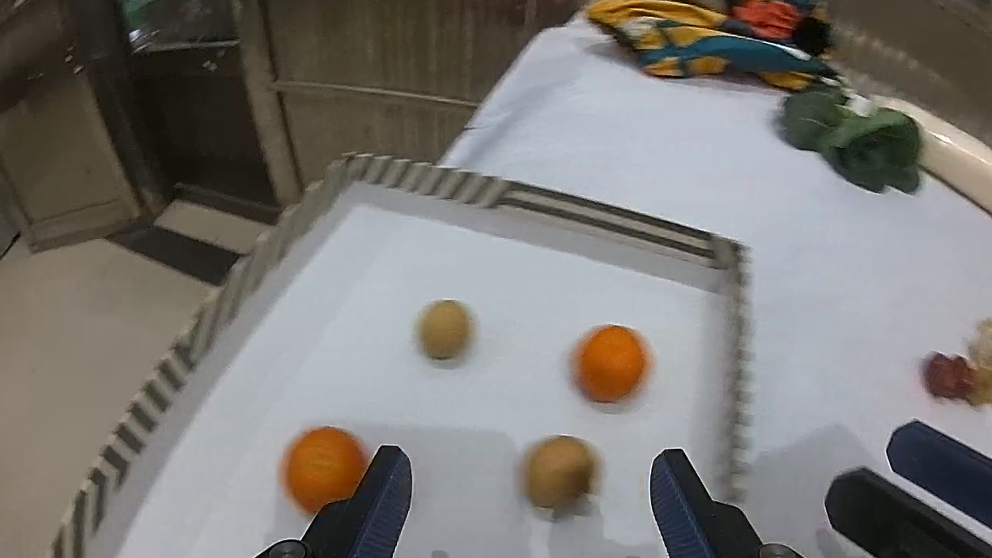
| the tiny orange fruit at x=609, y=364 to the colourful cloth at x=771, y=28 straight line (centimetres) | 52.3 |
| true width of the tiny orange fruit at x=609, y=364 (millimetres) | 31 |
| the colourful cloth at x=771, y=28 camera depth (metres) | 0.454 |
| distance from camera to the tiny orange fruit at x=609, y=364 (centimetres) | 19.6 |
